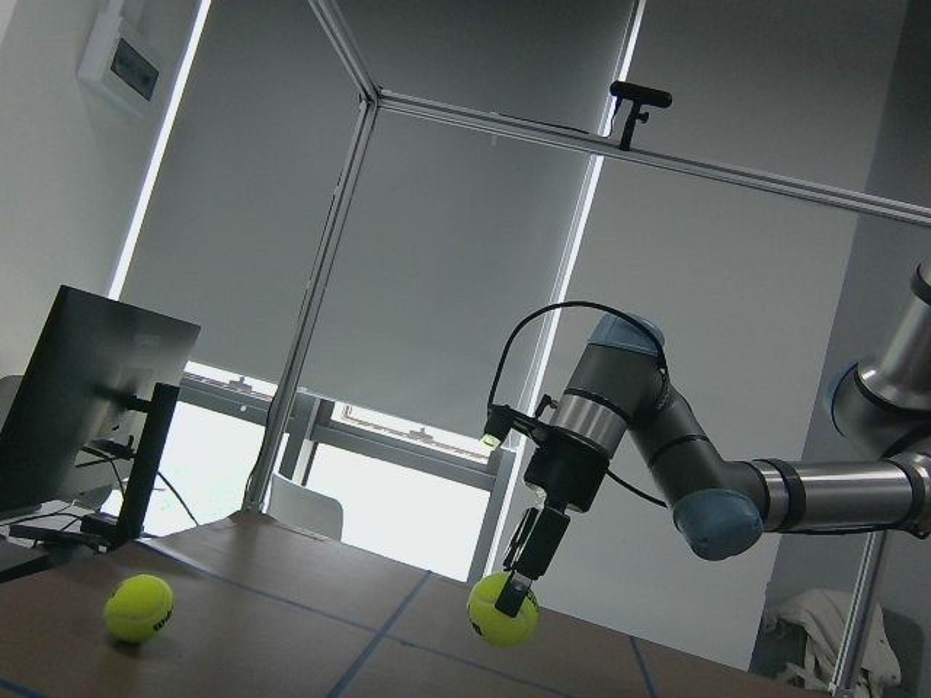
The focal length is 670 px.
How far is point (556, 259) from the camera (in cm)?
262.3
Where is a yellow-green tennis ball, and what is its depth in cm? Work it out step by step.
Pixel: (140, 604)
Edge pixels: (117, 586), (160, 629)
Size in pixels = √((160 - 117)² + (629 - 586)²) = 61 px
Actual size ≈ 6.5 cm
Depth = focal length · actual size / size in pixels = 670 · 6.5 / 61 = 71.4 cm
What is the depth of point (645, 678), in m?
1.060
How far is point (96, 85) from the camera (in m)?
2.269
